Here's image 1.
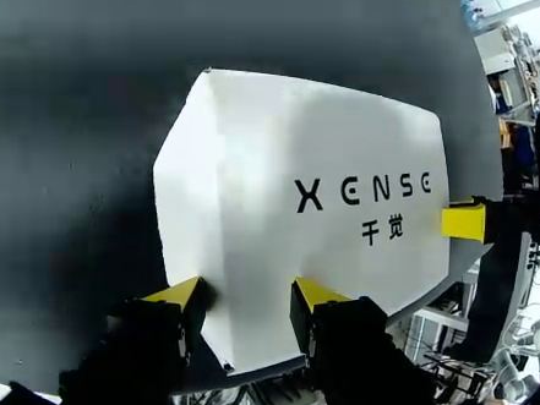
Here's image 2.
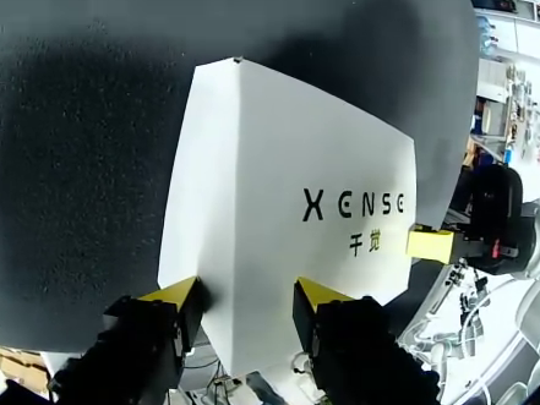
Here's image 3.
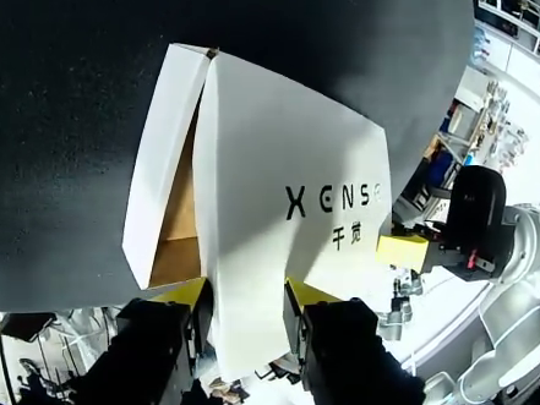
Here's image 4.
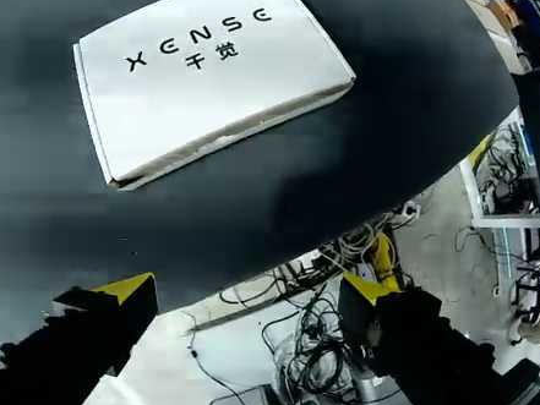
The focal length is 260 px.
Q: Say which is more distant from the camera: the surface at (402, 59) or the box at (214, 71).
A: That would be the surface at (402, 59).
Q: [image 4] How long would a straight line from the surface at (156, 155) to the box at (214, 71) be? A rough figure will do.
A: Close to 71 millimeters.
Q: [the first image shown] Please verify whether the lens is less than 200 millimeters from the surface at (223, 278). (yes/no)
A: yes
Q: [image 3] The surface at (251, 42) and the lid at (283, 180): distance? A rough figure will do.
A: They're about 88 millimeters apart.
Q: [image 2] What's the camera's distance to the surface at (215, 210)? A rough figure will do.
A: The camera is 107 millimeters from the surface at (215, 210).
